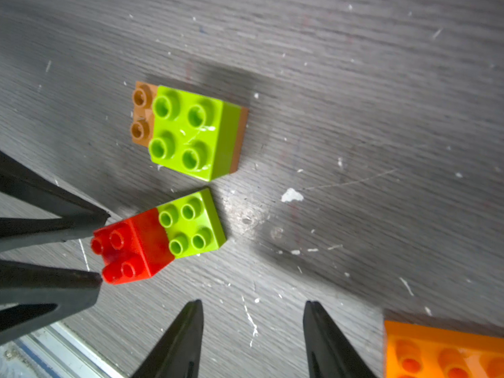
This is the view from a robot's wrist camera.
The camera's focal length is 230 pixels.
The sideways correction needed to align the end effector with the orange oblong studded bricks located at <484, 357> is 0.088 m right.
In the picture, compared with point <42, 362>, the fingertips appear higher.
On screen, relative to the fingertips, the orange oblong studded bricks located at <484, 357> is lower.
